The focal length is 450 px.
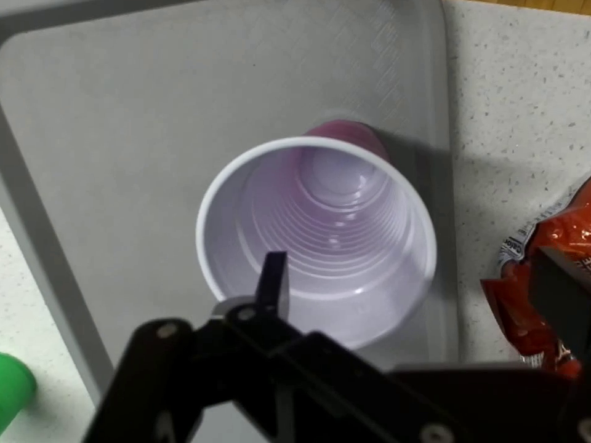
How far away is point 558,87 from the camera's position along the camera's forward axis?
23.7cm

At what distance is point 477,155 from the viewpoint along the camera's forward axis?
262 millimetres

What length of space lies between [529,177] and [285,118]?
0.496 ft

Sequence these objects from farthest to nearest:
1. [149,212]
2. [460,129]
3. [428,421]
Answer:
1. [149,212]
2. [460,129]
3. [428,421]

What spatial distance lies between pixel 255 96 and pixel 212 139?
0.137ft

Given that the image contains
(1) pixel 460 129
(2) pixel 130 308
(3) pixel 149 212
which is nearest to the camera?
(1) pixel 460 129

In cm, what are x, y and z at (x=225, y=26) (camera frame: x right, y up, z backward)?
(-4.0, 11.1, -25.9)

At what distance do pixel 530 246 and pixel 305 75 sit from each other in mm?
165

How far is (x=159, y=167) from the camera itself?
12.07 inches

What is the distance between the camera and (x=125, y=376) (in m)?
0.093

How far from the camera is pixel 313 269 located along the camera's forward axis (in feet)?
0.747

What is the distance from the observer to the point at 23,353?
0.418m

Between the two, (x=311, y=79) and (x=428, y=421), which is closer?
(x=428, y=421)

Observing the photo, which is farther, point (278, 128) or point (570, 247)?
point (278, 128)

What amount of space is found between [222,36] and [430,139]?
0.134m

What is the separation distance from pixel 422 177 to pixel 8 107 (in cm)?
27.4

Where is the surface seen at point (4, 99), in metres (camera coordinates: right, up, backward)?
(-0.191, 0.080, -0.308)

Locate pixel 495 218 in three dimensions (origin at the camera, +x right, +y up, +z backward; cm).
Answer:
(12.7, 0.2, -27.6)

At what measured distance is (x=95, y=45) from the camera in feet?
0.918

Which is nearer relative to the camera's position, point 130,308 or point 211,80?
point 211,80

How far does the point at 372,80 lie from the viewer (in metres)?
0.255

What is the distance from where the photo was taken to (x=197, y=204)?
31.3cm

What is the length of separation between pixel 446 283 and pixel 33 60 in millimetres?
298
